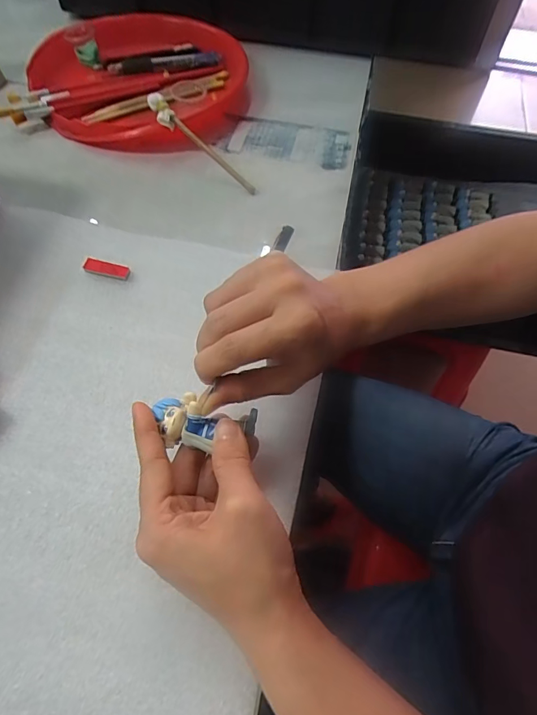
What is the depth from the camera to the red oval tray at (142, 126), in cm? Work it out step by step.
Edges: (26, 82), (248, 82)
True size parallel to the image plane ≈ 26.1 cm
Size in the image = 248 − 26 = 222 px
Focal length ≈ 430 px
Distance = focal length × true size / size in the image = 430 × 26.1 / 222 = 50.6 cm
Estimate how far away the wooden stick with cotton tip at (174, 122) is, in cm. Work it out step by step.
Edges: (150, 94), (252, 195)
True size parallel to the image plane ≈ 14.5 cm
Size in the image = √((252 − 150)² + (195 − 94)²) = 144 px
Distance = focal length × true size / size in the image = 430 × 14.5 / 144 = 43.3 cm
